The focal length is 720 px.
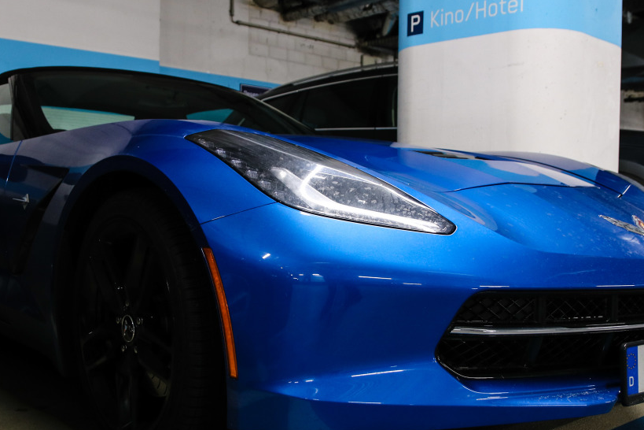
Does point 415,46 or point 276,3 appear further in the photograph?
point 276,3

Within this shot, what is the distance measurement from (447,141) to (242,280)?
2.55 metres

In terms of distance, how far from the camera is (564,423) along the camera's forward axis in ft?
6.53

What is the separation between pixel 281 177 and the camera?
1.41m

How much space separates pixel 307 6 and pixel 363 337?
27.6ft

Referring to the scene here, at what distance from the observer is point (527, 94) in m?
3.43

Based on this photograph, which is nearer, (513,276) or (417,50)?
(513,276)

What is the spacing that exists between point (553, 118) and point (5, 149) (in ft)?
7.88

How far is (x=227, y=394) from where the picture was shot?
1331mm

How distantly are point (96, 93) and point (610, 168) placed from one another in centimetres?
251

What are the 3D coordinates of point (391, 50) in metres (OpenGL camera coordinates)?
(1.02, 2.44, -10.93)

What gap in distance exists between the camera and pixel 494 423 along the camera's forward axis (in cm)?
134

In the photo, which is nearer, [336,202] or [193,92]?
[336,202]

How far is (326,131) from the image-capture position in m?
4.72

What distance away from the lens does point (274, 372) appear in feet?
4.19

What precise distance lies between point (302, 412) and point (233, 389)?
143mm

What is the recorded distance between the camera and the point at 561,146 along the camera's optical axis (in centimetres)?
343

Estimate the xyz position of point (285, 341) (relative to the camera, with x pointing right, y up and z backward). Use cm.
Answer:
(-7, -22, -127)

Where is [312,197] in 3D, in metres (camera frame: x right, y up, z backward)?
(-0.02, 0.03, -1.37)

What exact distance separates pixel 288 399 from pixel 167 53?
7.26 metres

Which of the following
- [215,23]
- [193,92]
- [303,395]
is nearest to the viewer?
[303,395]

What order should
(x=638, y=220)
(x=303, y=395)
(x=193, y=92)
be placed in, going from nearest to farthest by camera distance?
(x=303, y=395) < (x=638, y=220) < (x=193, y=92)

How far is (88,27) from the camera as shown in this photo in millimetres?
6620
